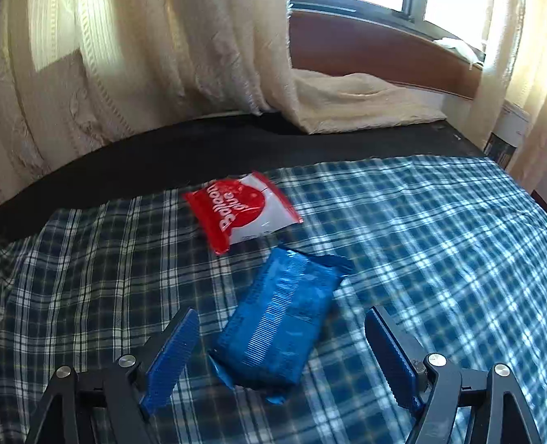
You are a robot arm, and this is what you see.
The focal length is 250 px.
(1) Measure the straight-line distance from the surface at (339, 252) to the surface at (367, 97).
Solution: ~10 inches.
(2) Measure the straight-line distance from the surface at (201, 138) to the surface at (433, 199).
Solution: ~11 inches.
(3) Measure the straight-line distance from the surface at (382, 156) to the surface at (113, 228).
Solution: ~12 inches.
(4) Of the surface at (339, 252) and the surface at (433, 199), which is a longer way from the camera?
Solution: The surface at (433, 199).
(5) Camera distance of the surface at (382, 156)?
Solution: ~11 inches.
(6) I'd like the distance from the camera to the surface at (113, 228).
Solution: ~7 inches.
